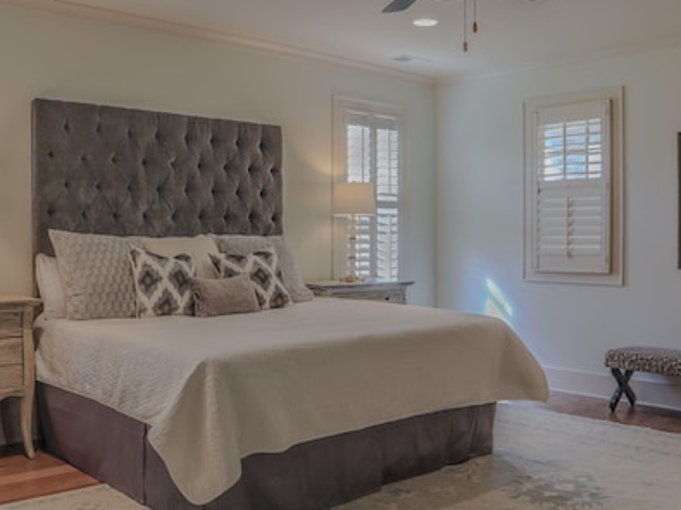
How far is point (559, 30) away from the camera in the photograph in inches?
205

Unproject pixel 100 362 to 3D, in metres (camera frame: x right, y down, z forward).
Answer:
(-1.09, 0.49, 3.46)

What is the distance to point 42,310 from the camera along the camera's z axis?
4263 mm

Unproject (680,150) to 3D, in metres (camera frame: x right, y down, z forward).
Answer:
(2.31, -0.71, 5.45)

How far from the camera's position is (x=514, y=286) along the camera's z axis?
6.40 metres

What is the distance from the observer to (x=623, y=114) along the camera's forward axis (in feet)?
18.8

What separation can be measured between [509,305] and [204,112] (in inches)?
117

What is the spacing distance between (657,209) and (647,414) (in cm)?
142

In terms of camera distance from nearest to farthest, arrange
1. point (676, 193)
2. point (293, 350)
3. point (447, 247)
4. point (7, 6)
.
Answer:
point (293, 350)
point (7, 6)
point (676, 193)
point (447, 247)

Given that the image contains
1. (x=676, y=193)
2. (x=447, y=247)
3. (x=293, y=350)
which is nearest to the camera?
(x=293, y=350)

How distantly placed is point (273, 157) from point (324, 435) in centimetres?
277

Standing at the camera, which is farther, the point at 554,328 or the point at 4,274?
the point at 554,328

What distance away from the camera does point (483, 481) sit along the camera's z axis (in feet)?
11.9

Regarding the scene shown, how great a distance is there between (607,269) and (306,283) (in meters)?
2.21

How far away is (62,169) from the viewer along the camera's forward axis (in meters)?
4.38

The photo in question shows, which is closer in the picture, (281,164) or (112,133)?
(112,133)

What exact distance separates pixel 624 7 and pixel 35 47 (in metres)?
3.47

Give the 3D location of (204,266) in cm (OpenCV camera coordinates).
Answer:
(-82, 7, 457)

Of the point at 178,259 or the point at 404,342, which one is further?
the point at 178,259

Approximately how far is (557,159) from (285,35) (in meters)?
2.34

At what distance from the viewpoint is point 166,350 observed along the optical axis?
3096mm

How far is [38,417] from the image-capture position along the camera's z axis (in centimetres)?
418

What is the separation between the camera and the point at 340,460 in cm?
333
